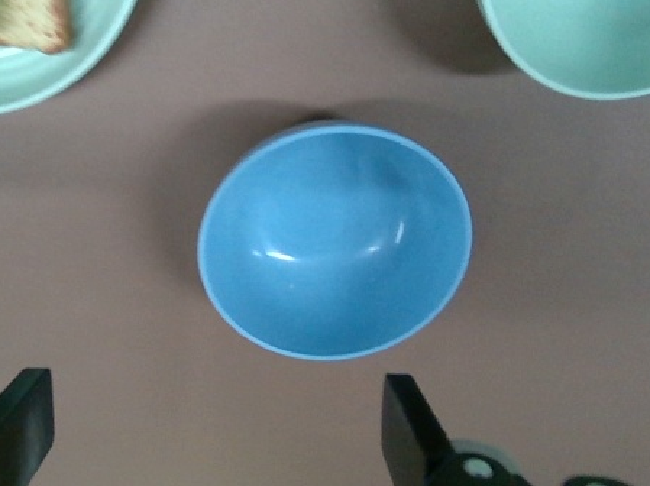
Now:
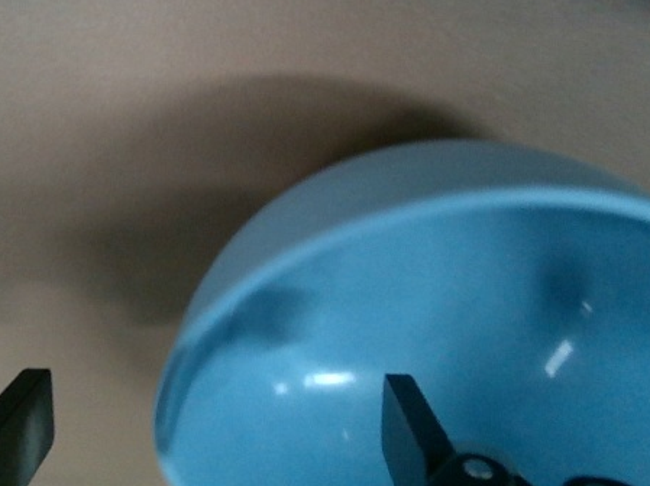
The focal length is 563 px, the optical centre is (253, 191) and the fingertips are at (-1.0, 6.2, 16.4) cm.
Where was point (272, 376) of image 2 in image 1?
[252, 246]
